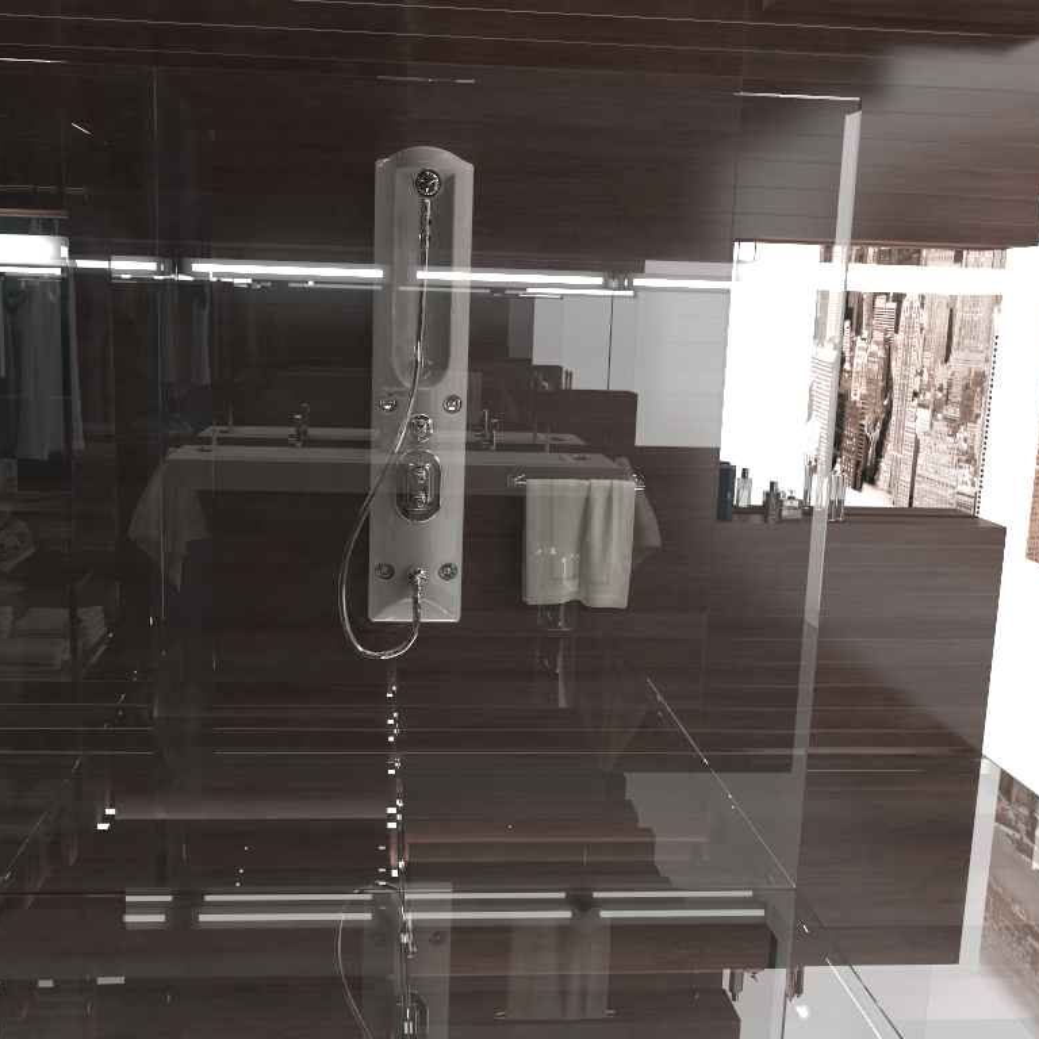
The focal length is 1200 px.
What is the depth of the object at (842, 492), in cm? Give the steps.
Opposite edges: (842, 469), (840, 521)
Actual size ≈ 17.6 cm
Size in pixels = √((842 − 840)² + (521 − 469)²) = 52 px
Distance = focal length × actual size / size in pixels = 1200 × 17.6 / 52 = 406.2 cm
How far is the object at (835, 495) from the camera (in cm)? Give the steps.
Opposite edges: (836, 469), (834, 521)
Actual size ≈ 17.5 cm
Size in pixels = √((836 − 834)² + (521 − 469)²) = 52 px
Distance = focal length × actual size / size in pixels = 1200 × 17.5 / 52 = 403.8 cm
